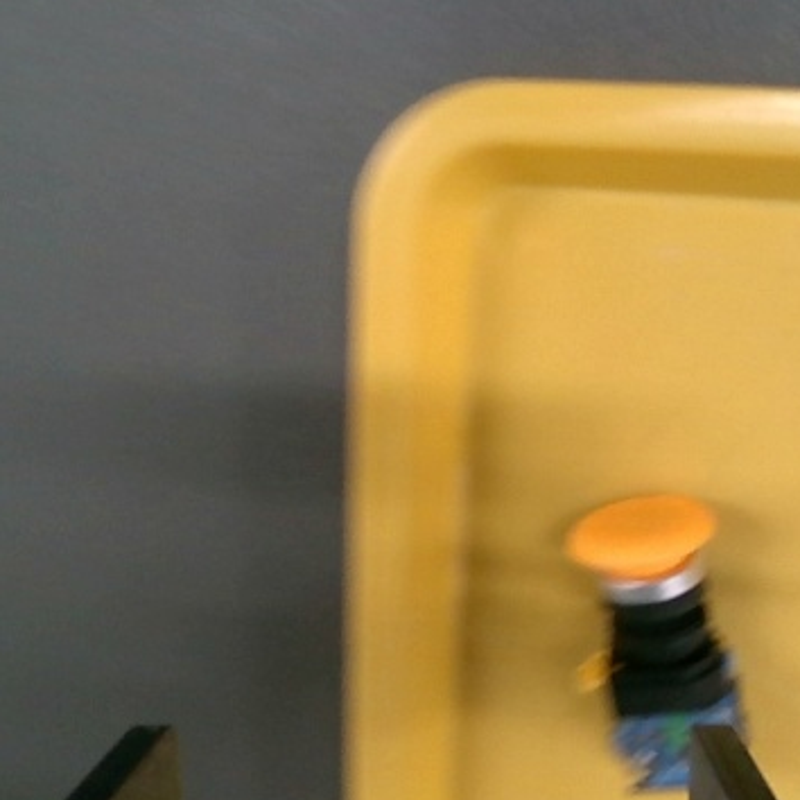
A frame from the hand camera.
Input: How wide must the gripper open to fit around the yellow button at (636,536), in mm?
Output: The yellow button at (636,536): about 37 millimeters.
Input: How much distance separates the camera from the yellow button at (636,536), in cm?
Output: About 22.8 centimeters from the camera.
